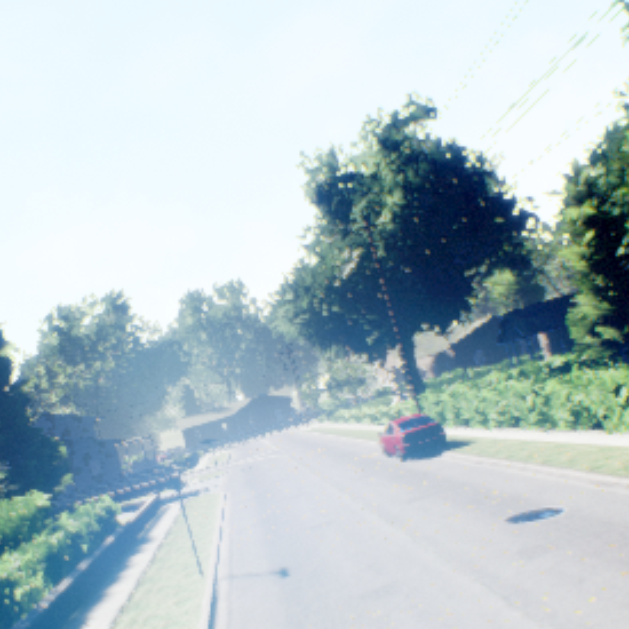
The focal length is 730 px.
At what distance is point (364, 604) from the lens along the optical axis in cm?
1152

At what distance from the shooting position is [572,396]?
24.8m

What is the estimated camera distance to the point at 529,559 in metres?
12.0

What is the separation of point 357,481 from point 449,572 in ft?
49.9

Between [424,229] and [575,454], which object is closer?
[575,454]

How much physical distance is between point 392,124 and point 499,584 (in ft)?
160

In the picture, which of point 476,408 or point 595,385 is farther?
point 476,408

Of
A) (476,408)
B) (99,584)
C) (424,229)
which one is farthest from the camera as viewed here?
(424,229)

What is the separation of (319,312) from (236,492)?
31196 millimetres

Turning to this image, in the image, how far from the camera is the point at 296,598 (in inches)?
510

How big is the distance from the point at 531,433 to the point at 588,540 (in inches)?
613

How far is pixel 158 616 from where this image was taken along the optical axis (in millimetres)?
13552

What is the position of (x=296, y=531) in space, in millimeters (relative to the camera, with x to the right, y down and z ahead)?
(-544, 6134, 19899)

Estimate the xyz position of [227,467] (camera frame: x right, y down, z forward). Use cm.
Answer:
(-696, 1228, 5625)

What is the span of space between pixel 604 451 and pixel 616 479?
12.6 feet

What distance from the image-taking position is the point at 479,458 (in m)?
24.5

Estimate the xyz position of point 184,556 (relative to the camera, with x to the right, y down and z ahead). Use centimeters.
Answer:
(-371, 693, 1973)

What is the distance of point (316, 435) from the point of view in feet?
225

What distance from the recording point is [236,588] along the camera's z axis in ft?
48.6

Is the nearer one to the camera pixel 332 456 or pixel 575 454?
pixel 575 454

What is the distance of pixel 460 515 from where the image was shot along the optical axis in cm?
1666

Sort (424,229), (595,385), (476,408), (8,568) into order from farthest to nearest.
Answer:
(424,229) → (476,408) → (595,385) → (8,568)

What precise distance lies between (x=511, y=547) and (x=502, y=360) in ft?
230
